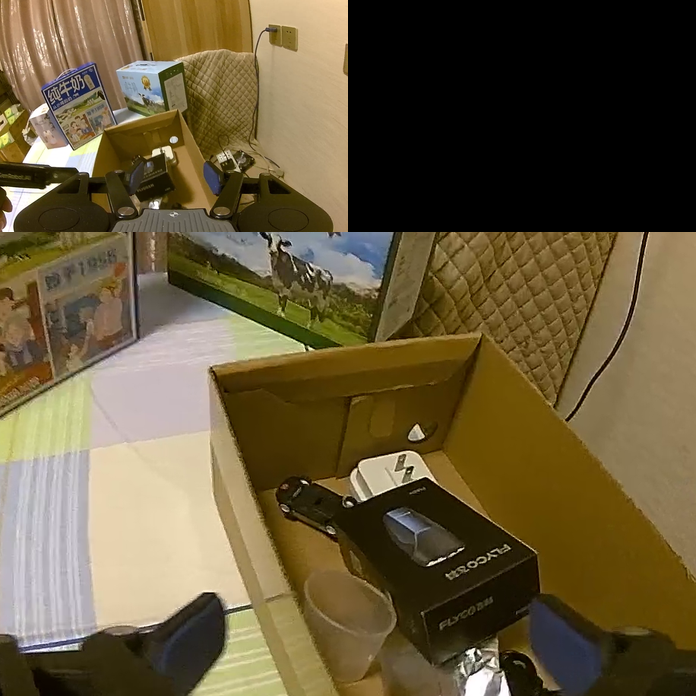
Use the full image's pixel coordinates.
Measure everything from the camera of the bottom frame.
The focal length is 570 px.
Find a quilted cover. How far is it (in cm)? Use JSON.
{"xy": [532, 234], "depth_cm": 73.9}
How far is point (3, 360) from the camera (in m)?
0.403
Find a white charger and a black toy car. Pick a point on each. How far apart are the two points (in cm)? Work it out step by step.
White charger: pixel (390, 473), depth ≈ 43.8 cm
Black toy car: pixel (312, 504), depth ≈ 42.1 cm
Gap across the image ≈ 6.3 cm
Depth gap = 43.8 − 42.1 = 1.7 cm
Total distance = √(gap across the image² + depth gap²) = √(6.3² + 1.7²) = 6.5 cm
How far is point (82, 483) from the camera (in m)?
0.410
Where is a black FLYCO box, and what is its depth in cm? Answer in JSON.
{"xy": [439, 568], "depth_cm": 31.9}
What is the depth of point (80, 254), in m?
0.413
